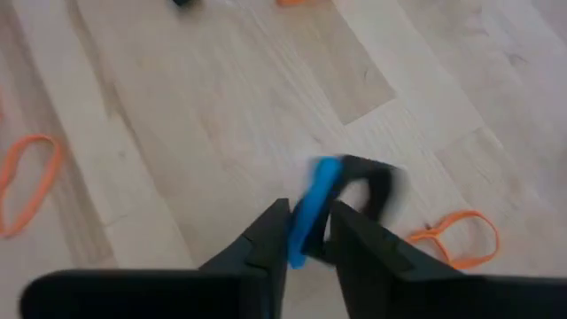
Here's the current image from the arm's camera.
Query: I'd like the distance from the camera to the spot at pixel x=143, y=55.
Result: Approx. 22.8 cm
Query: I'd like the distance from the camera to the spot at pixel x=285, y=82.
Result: Approx. 22.2 cm
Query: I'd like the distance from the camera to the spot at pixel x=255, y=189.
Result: Approx. 20.5 cm
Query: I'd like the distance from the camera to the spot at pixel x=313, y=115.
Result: Approx. 21.7 cm
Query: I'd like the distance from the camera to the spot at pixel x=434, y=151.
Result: Approx. 21.0 cm
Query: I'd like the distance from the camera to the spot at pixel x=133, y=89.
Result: Approx. 22.2 cm
